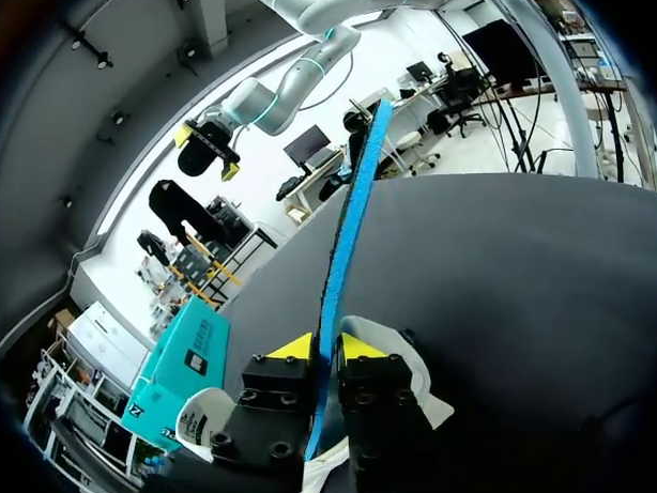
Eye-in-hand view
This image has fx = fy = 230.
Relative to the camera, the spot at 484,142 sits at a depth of 6.2 feet.
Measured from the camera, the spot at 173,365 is 1.1 feet away.
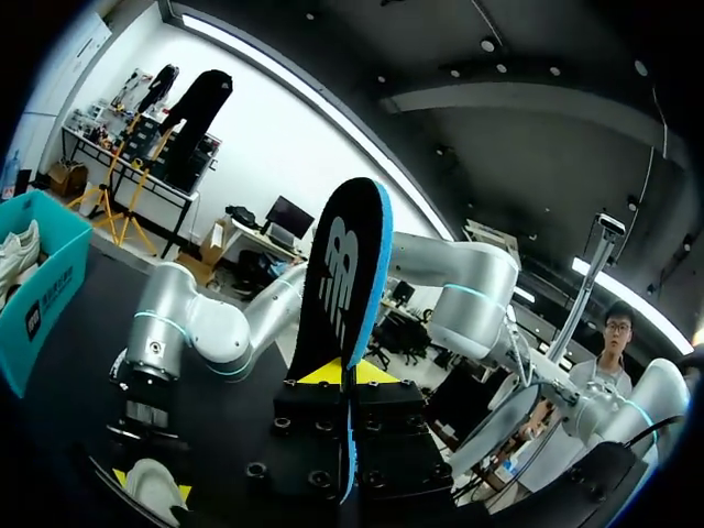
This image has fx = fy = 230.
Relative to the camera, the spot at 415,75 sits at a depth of 6.4 feet.
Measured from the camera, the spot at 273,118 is 7.7 feet away.
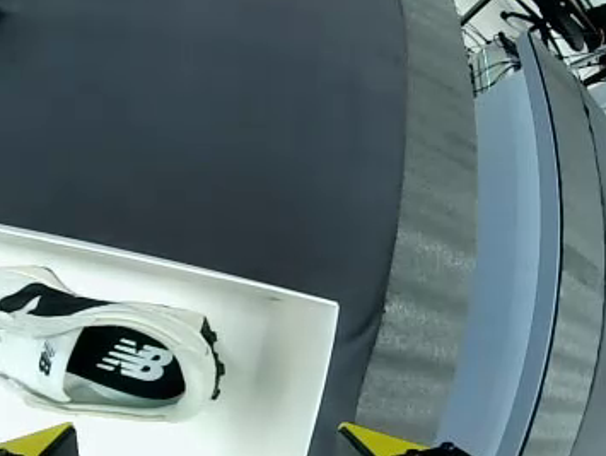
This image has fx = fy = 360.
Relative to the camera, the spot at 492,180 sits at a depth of 1.5 feet.
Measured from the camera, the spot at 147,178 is 1.0 feet away.
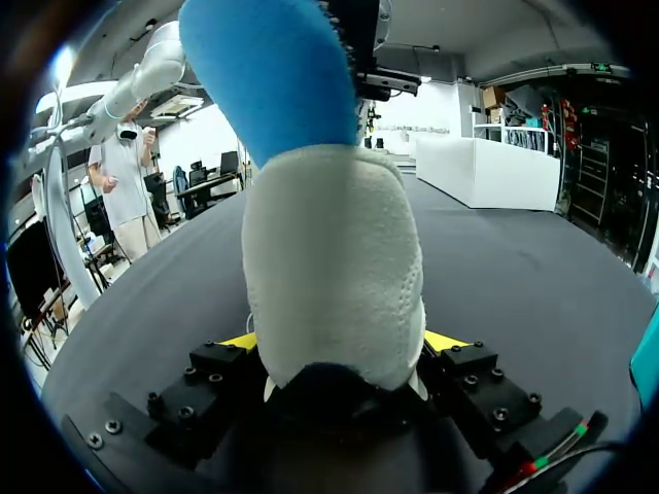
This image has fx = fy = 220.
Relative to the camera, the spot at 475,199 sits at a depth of 1.2 feet.
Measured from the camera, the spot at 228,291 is 0.6 feet away.
